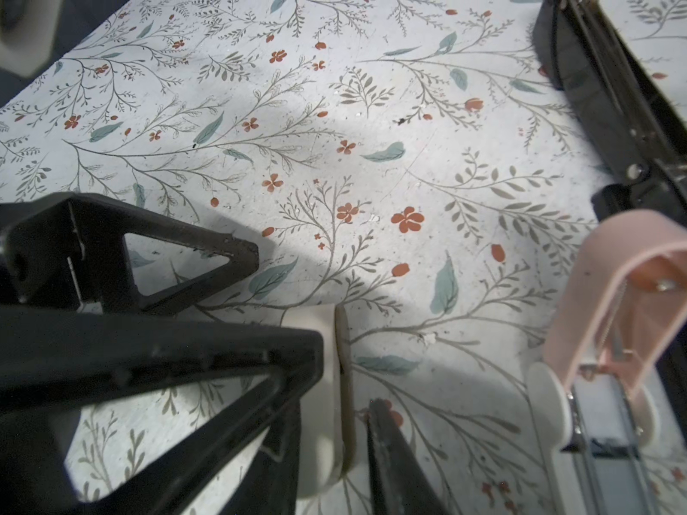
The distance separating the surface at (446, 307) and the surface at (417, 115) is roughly 12.6 centimetres.
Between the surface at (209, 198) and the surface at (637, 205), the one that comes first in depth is the surface at (637, 205).
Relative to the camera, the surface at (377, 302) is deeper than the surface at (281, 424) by 7.0 centimetres.
